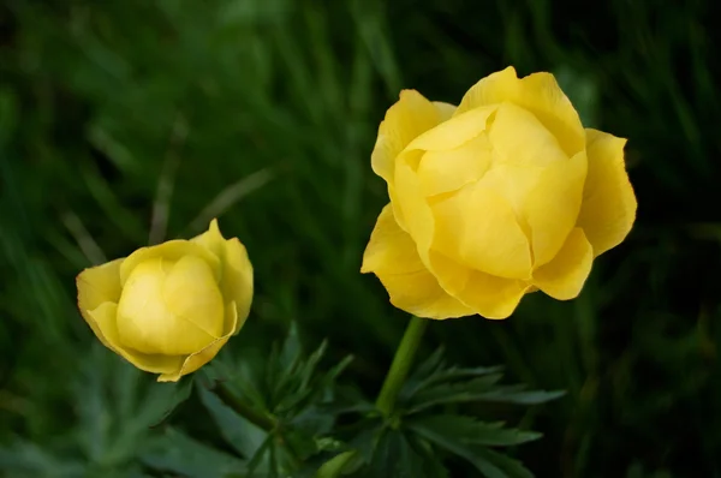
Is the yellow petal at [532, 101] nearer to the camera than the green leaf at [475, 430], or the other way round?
yellow petal
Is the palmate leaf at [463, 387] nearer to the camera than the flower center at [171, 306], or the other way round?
flower center
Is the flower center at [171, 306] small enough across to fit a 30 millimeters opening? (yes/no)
yes
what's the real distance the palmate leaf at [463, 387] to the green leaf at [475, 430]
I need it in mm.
8
